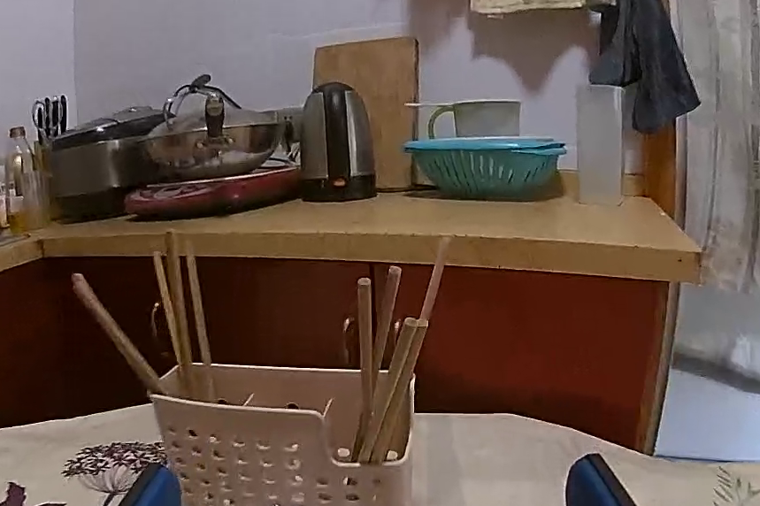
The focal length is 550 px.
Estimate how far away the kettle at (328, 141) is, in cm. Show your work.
Real span ≈ 13.6 cm
Edges: (301, 141), (372, 141)
Apparent span = 372 - 301 = 71 px
Depth = focal length * real span / apparent span = 550 * 13.6 / 71 = 105.4 cm
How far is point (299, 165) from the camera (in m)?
1.098
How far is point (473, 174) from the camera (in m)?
0.916
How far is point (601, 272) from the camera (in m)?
0.579
